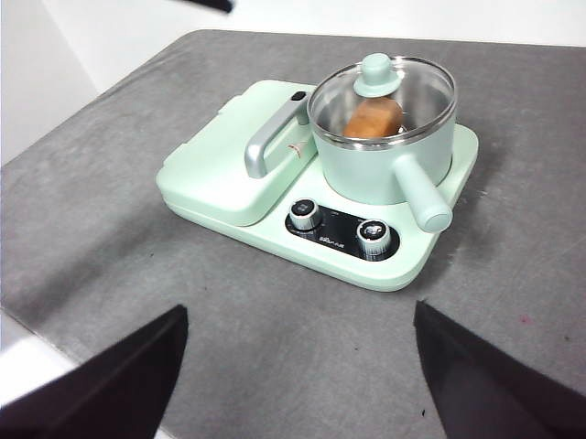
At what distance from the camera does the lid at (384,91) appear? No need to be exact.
Approx. 42 cm
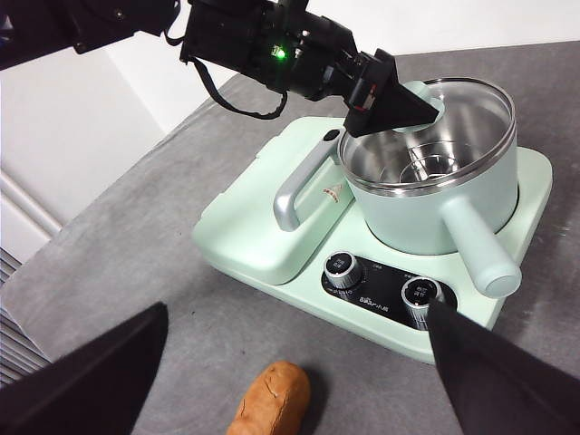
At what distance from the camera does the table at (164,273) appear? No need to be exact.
Approx. 62 cm
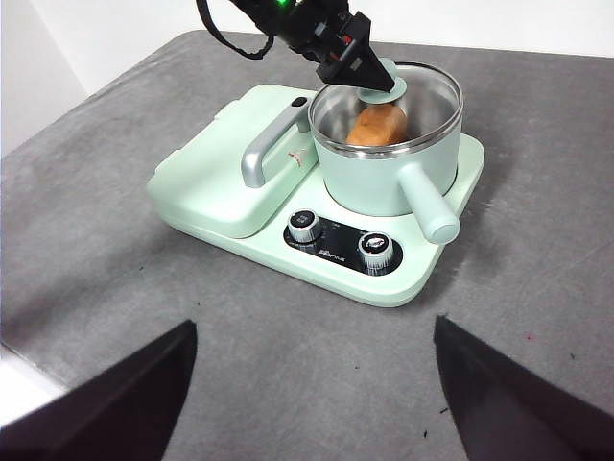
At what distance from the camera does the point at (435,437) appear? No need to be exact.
Approx. 36 cm
